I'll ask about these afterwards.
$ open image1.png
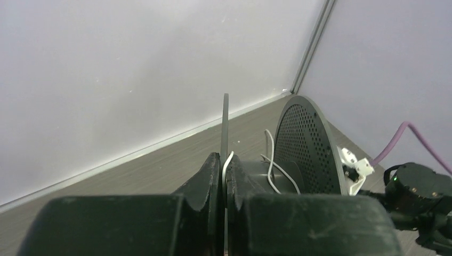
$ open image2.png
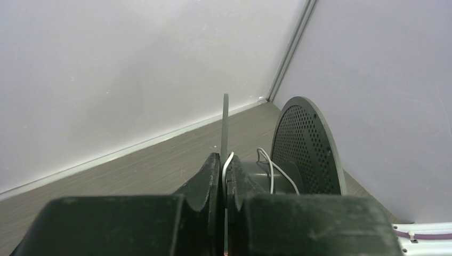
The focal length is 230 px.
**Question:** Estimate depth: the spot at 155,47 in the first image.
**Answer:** 0.579 m

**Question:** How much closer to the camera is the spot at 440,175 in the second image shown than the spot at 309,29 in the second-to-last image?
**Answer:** 0.188 m

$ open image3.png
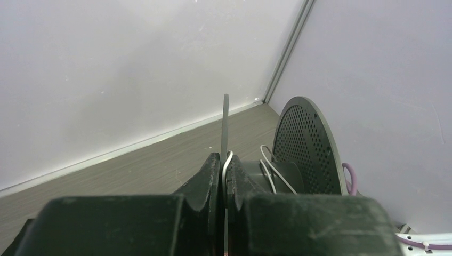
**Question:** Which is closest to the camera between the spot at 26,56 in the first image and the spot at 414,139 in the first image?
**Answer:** the spot at 26,56 in the first image

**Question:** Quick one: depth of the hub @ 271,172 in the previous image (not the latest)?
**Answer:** 0.186 m

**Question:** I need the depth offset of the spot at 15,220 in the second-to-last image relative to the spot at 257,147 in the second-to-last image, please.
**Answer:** -0.322 m

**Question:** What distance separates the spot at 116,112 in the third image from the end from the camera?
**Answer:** 0.640 m

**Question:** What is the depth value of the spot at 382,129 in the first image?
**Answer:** 0.810 m

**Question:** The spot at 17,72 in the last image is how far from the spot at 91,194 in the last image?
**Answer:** 0.356 m

